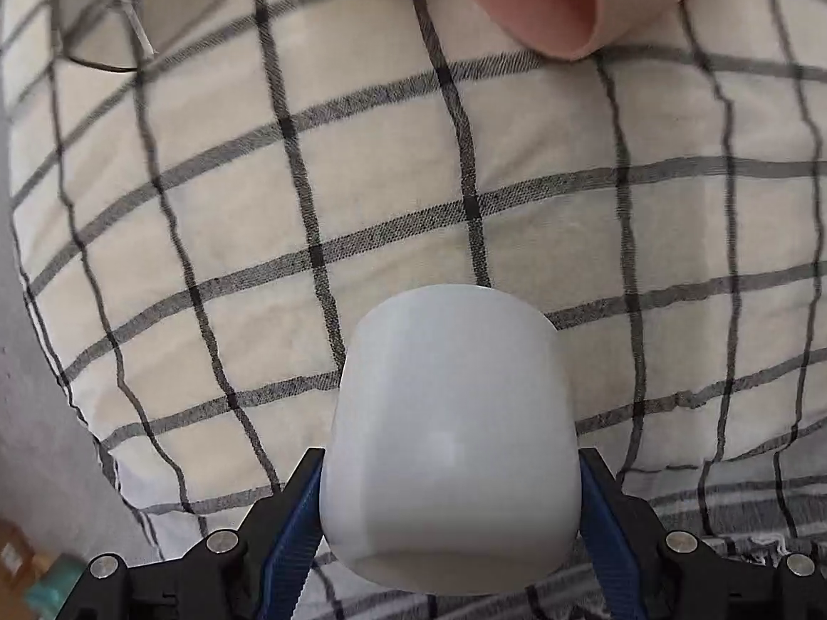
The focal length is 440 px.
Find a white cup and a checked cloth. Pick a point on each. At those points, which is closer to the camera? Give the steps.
White cup: at (449, 474), depth: about 8.2 cm
Checked cloth: at (714, 201), depth: about 15.0 cm
Compare the depths: 8.2 < 15.0
Closer: white cup
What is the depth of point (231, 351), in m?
0.171
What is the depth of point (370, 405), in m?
0.093
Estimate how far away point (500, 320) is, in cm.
10.4
